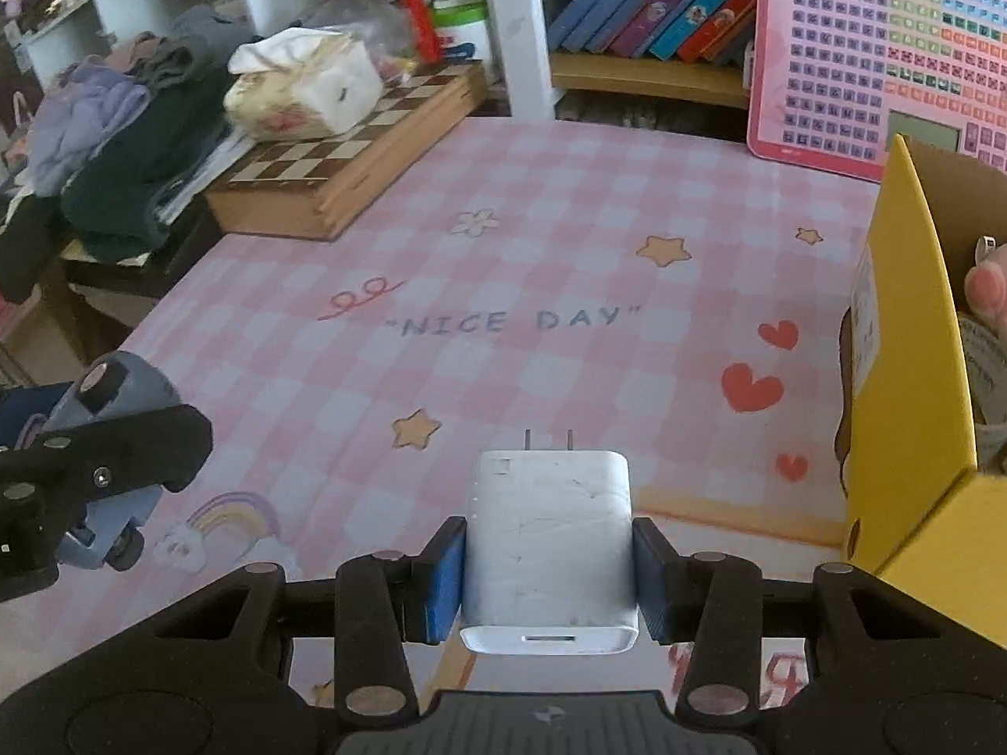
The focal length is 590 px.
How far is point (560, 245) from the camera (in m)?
0.40
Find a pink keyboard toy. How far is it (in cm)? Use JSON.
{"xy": [917, 53], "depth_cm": 35.9}
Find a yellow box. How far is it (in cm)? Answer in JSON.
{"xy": [925, 357], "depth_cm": 17.7}
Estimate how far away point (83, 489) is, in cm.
9.9
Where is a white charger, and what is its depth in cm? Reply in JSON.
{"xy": [550, 553], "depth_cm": 12.7}
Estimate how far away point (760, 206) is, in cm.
40.9
